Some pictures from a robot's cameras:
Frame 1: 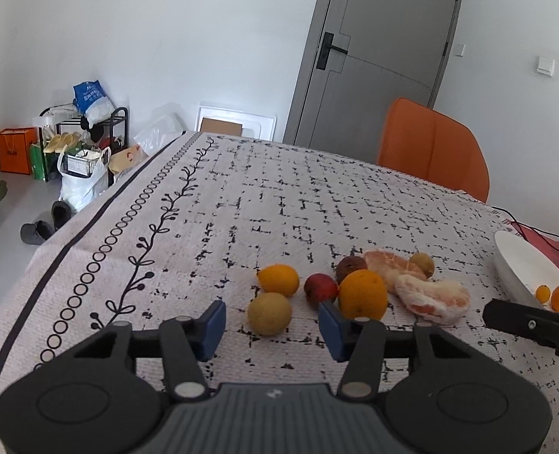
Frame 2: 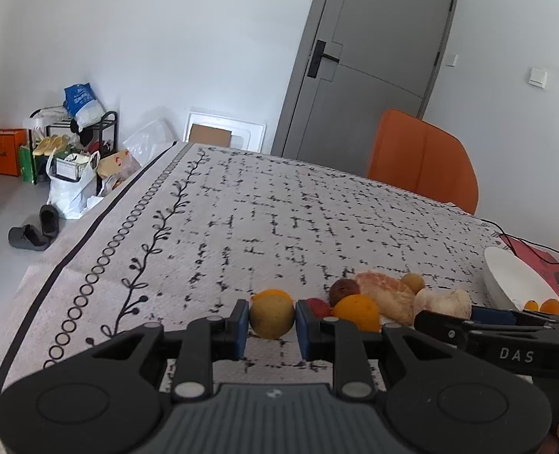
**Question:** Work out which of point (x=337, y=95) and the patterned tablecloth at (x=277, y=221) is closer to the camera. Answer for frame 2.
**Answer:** The patterned tablecloth at (x=277, y=221), it seems.

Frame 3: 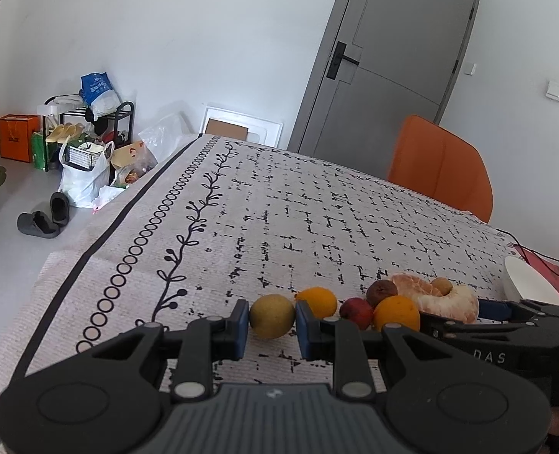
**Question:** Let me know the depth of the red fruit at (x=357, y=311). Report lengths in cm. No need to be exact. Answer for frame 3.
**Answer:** About 18 centimetres from the camera.

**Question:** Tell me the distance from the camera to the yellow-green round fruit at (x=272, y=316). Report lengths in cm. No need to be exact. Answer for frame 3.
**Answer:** Maybe 14 centimetres.

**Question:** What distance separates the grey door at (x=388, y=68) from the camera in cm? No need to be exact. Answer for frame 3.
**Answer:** Roughly 142 centimetres.

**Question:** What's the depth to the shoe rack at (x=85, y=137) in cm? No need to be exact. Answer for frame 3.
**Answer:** I'd estimate 127 centimetres.

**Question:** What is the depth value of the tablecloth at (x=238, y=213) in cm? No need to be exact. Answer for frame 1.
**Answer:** Roughly 27 centimetres.

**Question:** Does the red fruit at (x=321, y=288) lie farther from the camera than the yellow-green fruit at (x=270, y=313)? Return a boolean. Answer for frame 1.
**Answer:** true

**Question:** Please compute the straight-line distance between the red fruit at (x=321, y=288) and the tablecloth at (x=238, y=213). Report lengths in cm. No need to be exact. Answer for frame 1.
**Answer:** 12 centimetres or so.

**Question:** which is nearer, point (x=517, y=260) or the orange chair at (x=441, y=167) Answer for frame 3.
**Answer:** Point (x=517, y=260) is in front.

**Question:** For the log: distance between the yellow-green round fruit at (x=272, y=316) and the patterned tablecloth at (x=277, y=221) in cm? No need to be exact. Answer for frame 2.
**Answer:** Looks like 17 centimetres.

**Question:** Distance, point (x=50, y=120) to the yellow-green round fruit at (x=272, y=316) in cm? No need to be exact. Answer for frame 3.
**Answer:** Estimated: 205 centimetres.

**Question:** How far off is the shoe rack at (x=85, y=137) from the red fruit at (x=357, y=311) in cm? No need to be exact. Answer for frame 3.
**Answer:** I get 167 centimetres.

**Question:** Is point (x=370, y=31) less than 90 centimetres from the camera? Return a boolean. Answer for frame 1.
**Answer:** false

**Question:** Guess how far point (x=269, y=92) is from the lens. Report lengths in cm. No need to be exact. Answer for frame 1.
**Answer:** I'd say 153 centimetres.

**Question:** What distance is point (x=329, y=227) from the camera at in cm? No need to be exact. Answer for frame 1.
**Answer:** Approximately 28 centimetres.

